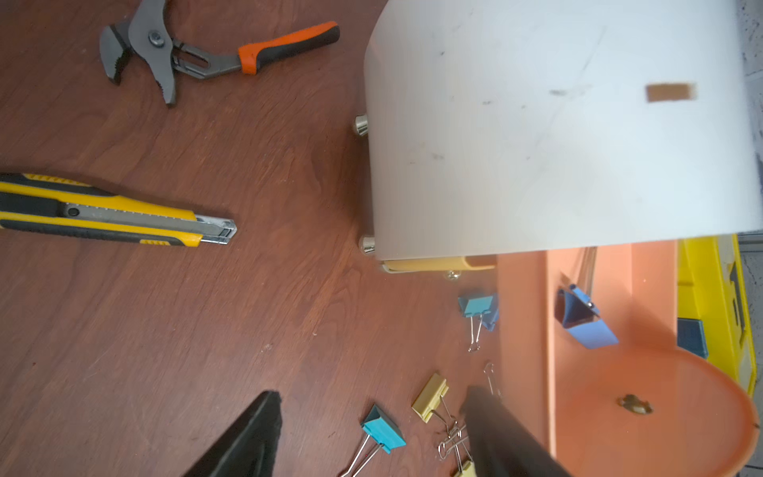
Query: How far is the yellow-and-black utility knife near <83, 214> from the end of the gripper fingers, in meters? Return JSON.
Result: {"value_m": 0.236}
